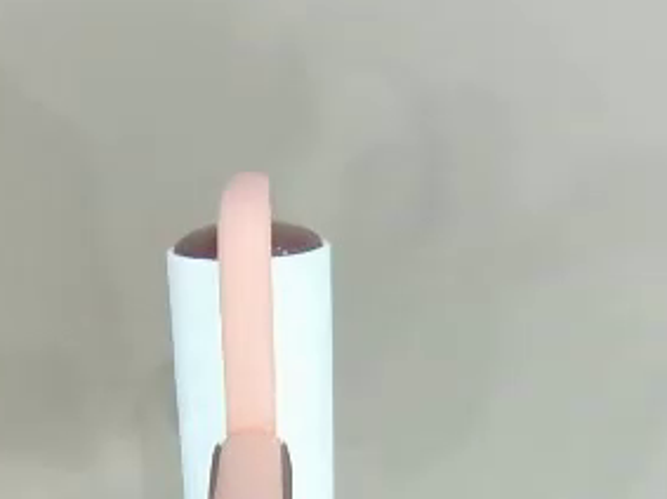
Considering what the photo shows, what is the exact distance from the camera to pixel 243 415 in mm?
177

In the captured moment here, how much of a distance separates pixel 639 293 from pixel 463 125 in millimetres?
109

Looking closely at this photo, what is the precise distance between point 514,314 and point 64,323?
7.03 inches

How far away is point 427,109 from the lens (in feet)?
1.096

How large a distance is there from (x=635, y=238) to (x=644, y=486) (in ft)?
0.370

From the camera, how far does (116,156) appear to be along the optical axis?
304mm

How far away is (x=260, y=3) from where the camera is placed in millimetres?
316

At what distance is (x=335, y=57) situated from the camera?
0.324m

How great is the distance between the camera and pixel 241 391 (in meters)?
0.177

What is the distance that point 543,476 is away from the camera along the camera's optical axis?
35.3cm

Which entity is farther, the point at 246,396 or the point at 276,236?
the point at 276,236

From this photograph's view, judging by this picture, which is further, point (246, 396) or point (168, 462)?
point (168, 462)

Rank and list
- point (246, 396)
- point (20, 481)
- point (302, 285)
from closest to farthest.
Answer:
point (246, 396) → point (302, 285) → point (20, 481)

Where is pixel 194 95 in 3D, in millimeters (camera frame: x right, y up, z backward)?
(-50, 58, -311)

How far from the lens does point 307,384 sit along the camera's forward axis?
0.209 meters

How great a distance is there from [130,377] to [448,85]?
168 millimetres

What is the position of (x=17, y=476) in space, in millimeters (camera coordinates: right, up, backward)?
(-118, -84, -298)
